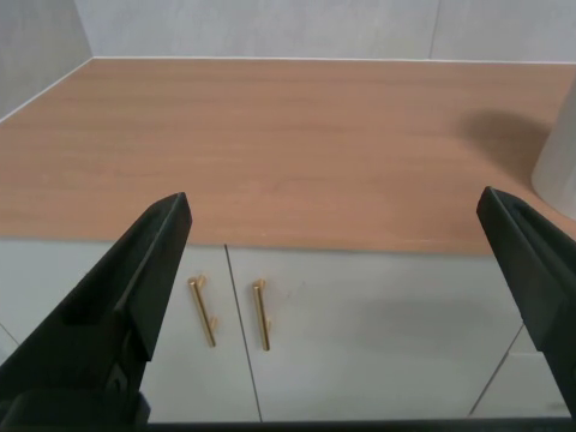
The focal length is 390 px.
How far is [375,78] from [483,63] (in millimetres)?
281

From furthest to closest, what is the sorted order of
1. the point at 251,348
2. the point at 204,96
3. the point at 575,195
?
the point at 204,96, the point at 251,348, the point at 575,195

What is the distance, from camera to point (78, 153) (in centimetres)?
59.0

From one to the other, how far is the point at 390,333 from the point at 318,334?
0.352 ft

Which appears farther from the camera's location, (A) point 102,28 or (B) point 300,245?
(A) point 102,28

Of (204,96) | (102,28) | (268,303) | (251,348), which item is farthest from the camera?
(102,28)

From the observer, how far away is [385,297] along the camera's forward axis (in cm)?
51.2

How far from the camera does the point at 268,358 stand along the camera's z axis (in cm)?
65.1

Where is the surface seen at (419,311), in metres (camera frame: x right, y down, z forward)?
(0.180, 0.131, 0.528)

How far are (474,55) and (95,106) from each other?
2.652 ft

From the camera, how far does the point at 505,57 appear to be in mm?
871

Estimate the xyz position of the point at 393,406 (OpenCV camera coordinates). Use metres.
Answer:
(0.206, 0.374, 0.752)

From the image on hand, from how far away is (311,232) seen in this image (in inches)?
17.13

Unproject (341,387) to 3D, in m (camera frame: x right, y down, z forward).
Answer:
(0.097, 0.314, 0.709)

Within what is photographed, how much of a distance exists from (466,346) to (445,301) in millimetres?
129

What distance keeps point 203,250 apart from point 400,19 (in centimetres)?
68.8

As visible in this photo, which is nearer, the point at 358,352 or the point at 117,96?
the point at 358,352

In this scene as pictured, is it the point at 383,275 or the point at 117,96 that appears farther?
the point at 117,96

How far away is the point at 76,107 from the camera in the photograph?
723mm

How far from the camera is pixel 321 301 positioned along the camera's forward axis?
1.736 ft

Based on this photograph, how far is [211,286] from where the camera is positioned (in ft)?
1.715

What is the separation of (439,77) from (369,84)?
16.6 centimetres

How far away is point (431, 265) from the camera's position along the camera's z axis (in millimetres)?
462
